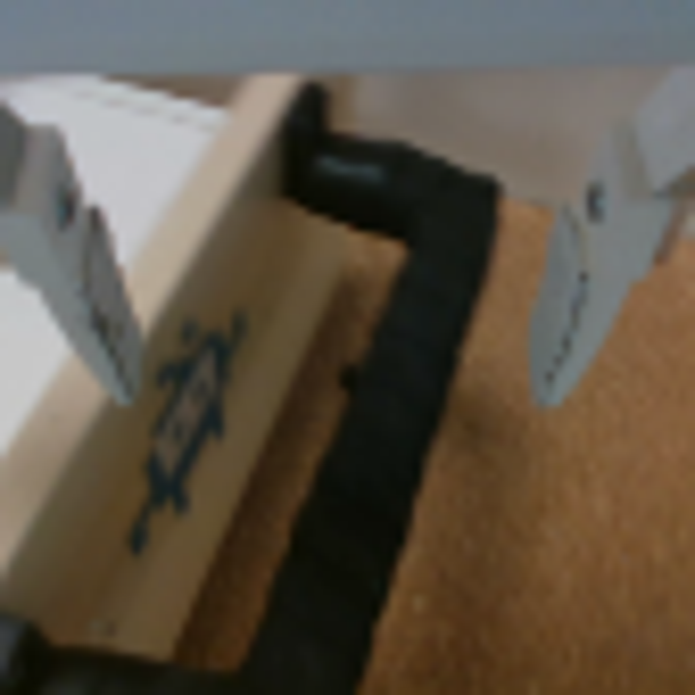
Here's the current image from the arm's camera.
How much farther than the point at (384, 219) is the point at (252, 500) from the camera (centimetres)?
10.4

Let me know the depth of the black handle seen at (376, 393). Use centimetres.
23.8

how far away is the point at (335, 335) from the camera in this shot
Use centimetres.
44.4

